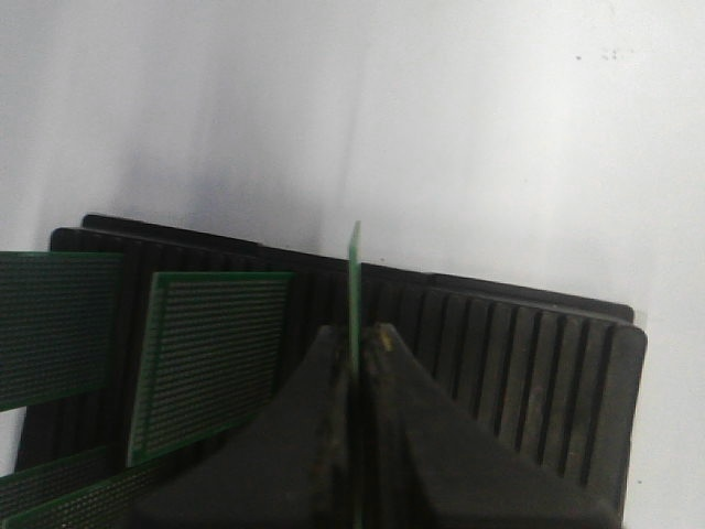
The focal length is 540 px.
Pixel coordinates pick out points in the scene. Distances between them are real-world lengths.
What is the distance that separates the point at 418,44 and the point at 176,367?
0.629 ft

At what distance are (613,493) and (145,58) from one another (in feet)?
0.972

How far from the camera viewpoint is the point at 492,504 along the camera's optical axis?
5.4 centimetres

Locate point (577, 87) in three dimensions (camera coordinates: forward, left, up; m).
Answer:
(0.263, -0.108, 0.073)

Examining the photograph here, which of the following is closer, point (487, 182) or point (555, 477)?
point (555, 477)

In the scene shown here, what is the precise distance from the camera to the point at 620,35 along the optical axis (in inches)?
10.36

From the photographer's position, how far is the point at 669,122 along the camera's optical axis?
25.7cm

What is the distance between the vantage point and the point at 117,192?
28.0cm

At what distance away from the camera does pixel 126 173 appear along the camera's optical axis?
0.922 ft

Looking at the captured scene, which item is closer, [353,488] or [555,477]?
[555,477]

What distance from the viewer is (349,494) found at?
0.081 meters

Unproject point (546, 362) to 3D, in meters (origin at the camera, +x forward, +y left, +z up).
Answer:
(0.218, -0.078, -0.049)

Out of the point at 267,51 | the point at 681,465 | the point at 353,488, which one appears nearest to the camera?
the point at 353,488

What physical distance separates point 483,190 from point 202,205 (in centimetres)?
14.1

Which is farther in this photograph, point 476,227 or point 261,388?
point 476,227

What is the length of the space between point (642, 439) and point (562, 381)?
0.062m

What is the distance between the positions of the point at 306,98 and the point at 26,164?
0.152 meters

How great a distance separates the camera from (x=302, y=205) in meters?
0.270

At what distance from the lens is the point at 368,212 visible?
0.267 meters

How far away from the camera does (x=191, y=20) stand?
0.286 m

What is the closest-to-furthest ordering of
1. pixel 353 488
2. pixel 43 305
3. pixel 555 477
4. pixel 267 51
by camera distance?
pixel 555 477 → pixel 353 488 → pixel 43 305 → pixel 267 51

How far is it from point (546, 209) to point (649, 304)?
6.2 cm

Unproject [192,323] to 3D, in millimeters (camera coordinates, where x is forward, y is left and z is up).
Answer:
(181, 54, -28)
